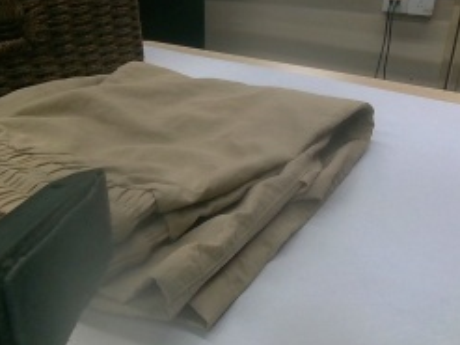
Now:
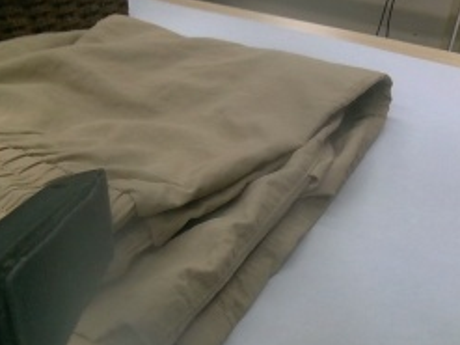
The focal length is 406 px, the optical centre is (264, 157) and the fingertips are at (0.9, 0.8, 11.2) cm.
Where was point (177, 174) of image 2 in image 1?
[189, 181]
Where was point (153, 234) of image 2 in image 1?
[170, 227]
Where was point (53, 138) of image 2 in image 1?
[85, 157]
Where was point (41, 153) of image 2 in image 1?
[77, 167]
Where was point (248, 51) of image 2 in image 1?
[249, 88]
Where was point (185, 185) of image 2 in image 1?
[196, 187]
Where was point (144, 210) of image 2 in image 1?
[163, 206]
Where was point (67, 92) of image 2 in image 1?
[95, 123]
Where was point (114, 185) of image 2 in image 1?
[138, 186]
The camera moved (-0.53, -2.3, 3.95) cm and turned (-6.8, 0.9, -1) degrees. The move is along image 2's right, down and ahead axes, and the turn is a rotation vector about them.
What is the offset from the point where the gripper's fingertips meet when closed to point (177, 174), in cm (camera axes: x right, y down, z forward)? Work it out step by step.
In image 1: (189, 181)
Lens distortion: small
Corrected for the turn = (189, 181) rotated by (6.8, -0.9, 1) degrees = (182, 131)
Shift in y = 131 - 174 = -43 px
Pixels from centre = 131 - 157 = -26 px
Depth = (focal length · move down - pixels from centre · move ahead) / shift = (406 · (-2.3) - (-26) · 3.95) / (-43) = (-933.8 - (-102.7)) / (-43) = -831.1 / (-43) = 19.3 cm
Right of the camera = (x - centre x) · depth / focal length = (177 - 264) · 19.3 / 406 = -4.1 cm
Down from the camera = (y - centre y) · depth / focal length = (174 - 157) · 19.3 / 406 = 0.8 cm
From the fingertips = (right, down, depth) - fingertips = (-4.1, 0.8, 19.3) - (0.9, 0.8, 11.2) = (-5.0, 0.0, 8.1) cm
Is that point where the fingertips would close? no
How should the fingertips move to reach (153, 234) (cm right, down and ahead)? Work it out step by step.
In image 1: (170, 227)
Lens distortion: small
Corrected for the turn = (170, 227) rotated by (6.8, -0.9, 1) degrees = (164, 177)
Shift in y = 177 - 234 = -57 px
Pixels from centre = 177 - 157 = 20 px
Depth = (focal length · move down - pixels from centre · move ahead) / shift = (406 · (-2.3) - 20 · 3.95) / (-57) = (-933.8 - 79) / (-57) = -1012.8 / (-57) = 17.8 cm
Right of the camera = (x - centre x) · depth / focal length = (153 - 264) · 17.8 / 406 = -4.9 cm
Down from the camera = (y - centre y) · depth / focal length = (234 - 157) · 17.8 / 406 = 3.4 cm
From the fingertips = (right, down, depth) - fingertips = (-4.9, 3.4, 17.8) - (0.9, 0.8, 11.2) = (-5.8, 2.6, 6.6) cm
Is that point where the fingertips would close? no
